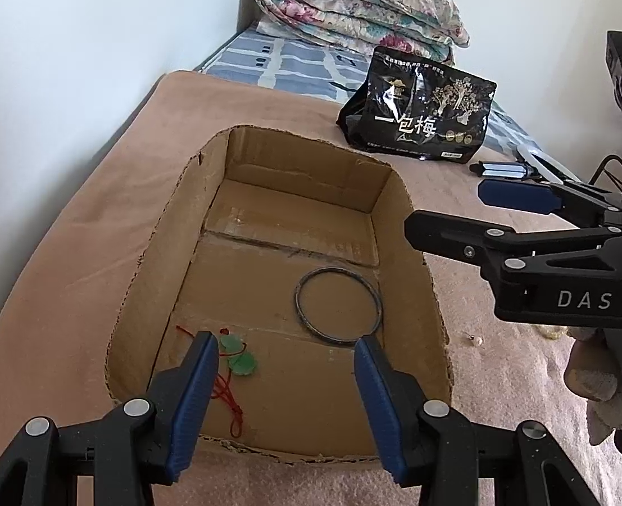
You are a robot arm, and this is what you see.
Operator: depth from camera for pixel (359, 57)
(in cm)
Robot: Its depth is about 100.7 cm.
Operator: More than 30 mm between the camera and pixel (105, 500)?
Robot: yes
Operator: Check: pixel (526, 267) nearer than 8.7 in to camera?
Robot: yes
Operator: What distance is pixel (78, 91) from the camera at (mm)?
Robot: 262 mm.
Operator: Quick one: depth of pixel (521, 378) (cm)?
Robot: About 25.8 cm.
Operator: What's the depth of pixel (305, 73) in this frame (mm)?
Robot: 713 mm.
